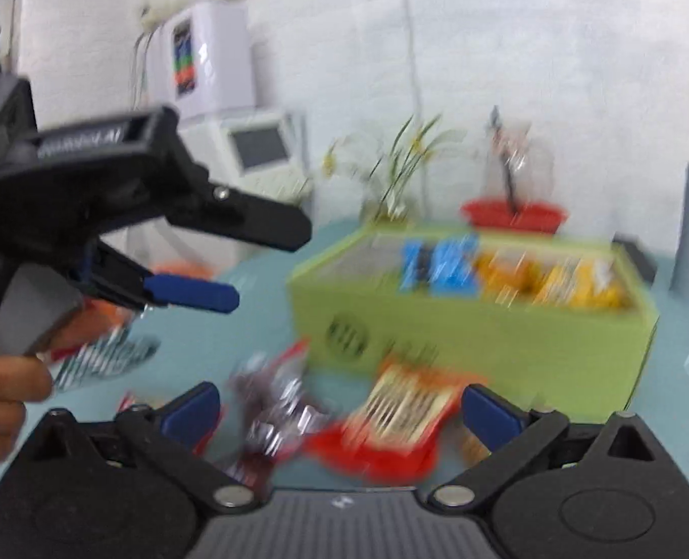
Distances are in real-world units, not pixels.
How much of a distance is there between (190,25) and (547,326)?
34.64 inches

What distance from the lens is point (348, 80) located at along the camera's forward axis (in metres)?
0.760

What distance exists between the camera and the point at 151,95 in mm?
791

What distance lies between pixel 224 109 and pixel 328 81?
0.244m

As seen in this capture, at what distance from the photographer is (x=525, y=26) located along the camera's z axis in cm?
52.4

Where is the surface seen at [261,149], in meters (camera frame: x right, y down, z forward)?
(-0.183, -0.288, 0.784)

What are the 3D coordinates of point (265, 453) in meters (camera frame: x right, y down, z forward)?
(-0.054, 0.119, 0.234)

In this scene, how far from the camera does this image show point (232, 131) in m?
0.724

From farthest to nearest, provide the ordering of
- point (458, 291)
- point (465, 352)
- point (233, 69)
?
point (233, 69), point (458, 291), point (465, 352)

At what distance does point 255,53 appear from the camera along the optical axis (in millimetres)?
850

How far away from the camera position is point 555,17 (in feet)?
1.587

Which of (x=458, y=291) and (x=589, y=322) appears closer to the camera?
(x=589, y=322)

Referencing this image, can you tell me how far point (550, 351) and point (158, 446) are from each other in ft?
0.773

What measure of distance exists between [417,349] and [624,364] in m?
0.154

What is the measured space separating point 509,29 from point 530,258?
1.668 feet

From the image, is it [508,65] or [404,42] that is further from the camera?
[404,42]

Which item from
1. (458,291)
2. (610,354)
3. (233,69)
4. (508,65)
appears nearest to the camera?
(610,354)

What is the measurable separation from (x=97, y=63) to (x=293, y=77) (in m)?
0.625

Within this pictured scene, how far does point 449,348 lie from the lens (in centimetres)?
26.1

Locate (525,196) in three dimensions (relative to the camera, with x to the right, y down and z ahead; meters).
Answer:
(0.314, -0.147, 0.593)

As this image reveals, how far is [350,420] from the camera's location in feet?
0.747

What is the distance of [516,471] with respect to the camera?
2.38 inches

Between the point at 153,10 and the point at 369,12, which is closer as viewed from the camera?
the point at 369,12
